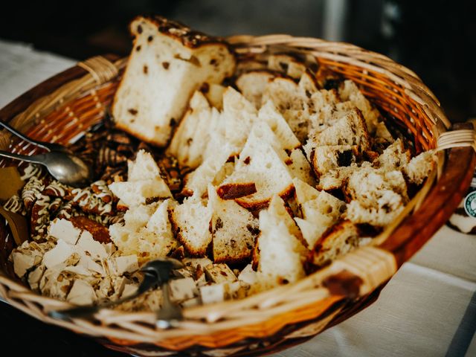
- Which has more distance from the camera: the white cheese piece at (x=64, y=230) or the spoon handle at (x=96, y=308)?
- The white cheese piece
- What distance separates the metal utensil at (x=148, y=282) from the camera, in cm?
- 46.2 cm
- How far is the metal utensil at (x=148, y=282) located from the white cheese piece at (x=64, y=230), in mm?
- 135 mm
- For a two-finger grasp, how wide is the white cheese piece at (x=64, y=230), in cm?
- 1.8 cm
